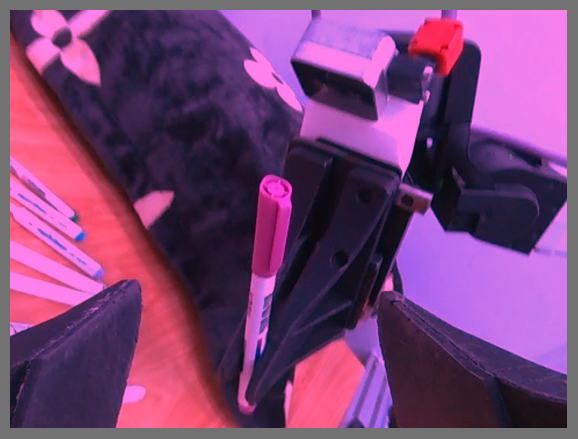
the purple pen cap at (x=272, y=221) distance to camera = 7 inches
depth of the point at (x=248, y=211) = 18 inches
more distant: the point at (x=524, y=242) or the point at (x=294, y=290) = the point at (x=524, y=242)
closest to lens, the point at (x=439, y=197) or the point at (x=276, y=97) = the point at (x=439, y=197)
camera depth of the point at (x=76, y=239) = 17 inches
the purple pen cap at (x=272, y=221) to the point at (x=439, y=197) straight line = 7 inches
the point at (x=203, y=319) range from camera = 18 inches
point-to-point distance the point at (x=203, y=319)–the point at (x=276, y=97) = 11 inches
